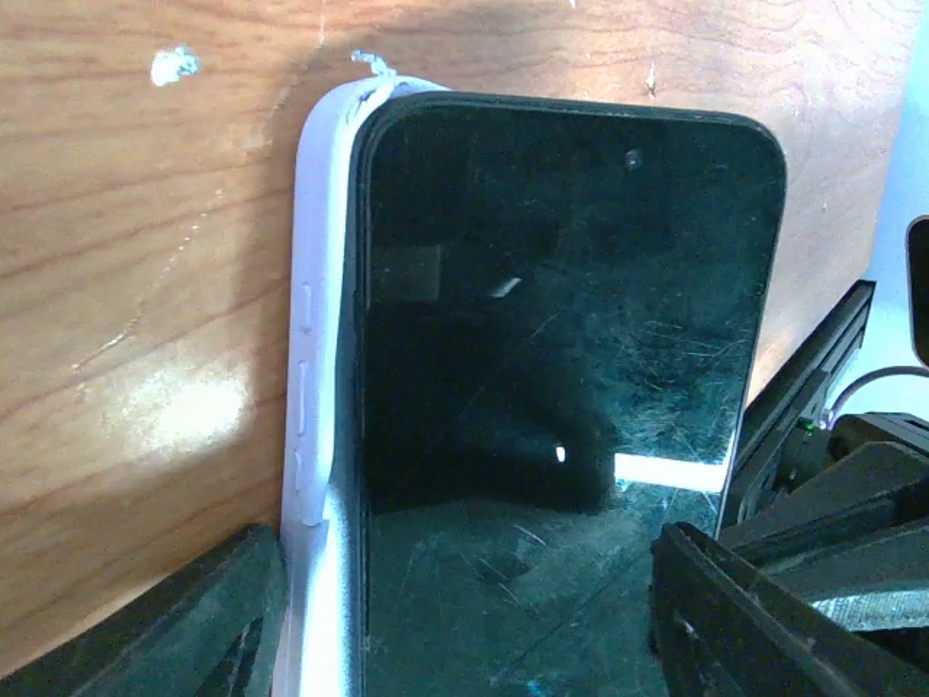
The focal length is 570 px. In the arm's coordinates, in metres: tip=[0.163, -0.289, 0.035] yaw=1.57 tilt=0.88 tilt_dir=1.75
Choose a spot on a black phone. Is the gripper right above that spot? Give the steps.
Black phone: pixel (566, 257)
Where the gripper would land: (449, 548)
Offset right in the image ≈ 0.019 m
Offset up in the image ≈ 0.048 m
Image right, in the arm's axes = (cos(yaw), sin(yaw)) = (cos(1.57), sin(1.57)) = (0.001, 1.000)
Image up, in the arm's axes = (-sin(yaw), cos(yaw)) = (-1.000, 0.001)
Move = offset right · image right + offset up · image up = 0.019 · (0.001, 1.000) + 0.048 · (-1.000, 0.001) = (-0.048, 0.019) m
Goal = tip + move = (0.163, -0.289) + (-0.048, 0.019) = (0.115, -0.270) m
Distance to move = √((-0.048)² + 0.019²) = 0.052 m
Lined up (within 0.02 m)? 0.052 ≥ 0.02, so no
